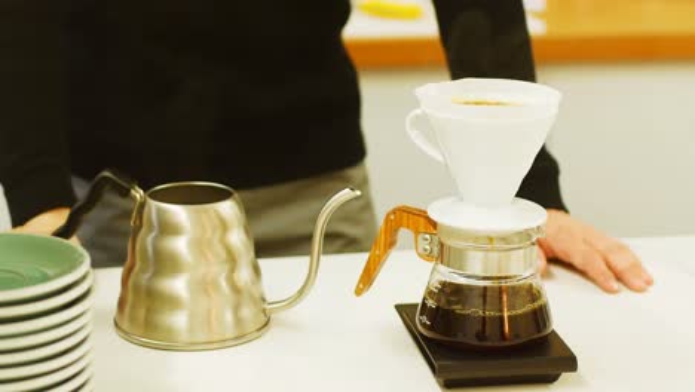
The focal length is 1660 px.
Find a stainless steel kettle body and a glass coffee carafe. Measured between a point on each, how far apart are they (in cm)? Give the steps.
Stainless steel kettle body: pixel (199, 268), depth ≈ 145.4 cm
Glass coffee carafe: pixel (471, 282), depth ≈ 141.8 cm
Offset in the image plane ≈ 23.6 cm
Depth offset = 145.4 − 141.8 = 3.6 cm
Distance = √(offset in the image plane² + depth offset²) = √(23.6² + 3.6²) = 23.9 cm
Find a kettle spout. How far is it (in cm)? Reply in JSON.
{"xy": [317, 248], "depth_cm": 148.8}
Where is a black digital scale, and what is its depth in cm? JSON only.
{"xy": [490, 363], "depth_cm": 138.9}
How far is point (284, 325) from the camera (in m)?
1.521
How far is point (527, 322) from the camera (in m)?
1.418
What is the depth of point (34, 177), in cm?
179.2
